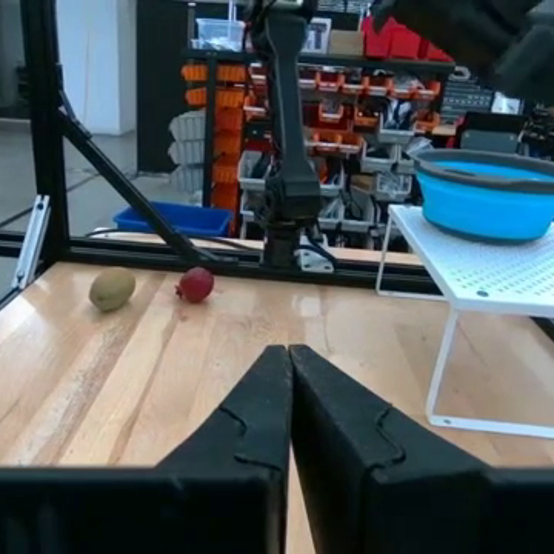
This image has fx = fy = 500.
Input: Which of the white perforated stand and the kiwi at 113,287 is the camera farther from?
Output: The kiwi, it's more distant.
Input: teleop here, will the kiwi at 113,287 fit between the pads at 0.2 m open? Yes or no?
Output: Yes
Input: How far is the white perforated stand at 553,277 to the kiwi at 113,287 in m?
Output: Close to 0.496 m.
